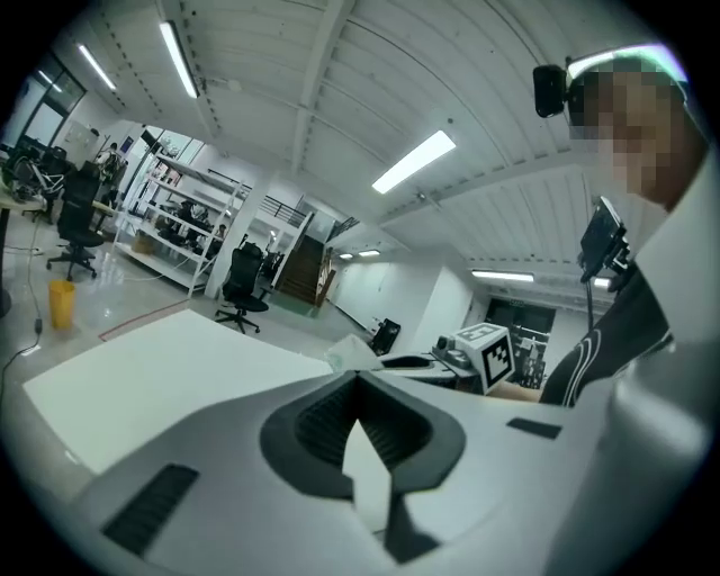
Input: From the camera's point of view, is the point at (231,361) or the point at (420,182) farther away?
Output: The point at (420,182)
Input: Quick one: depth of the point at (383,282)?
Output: ~14 ft
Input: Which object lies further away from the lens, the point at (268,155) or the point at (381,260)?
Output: The point at (381,260)
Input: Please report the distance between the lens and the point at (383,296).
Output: ~13 ft
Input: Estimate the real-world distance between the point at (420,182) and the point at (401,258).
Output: ~7 ft
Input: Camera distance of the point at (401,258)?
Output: ~13 ft
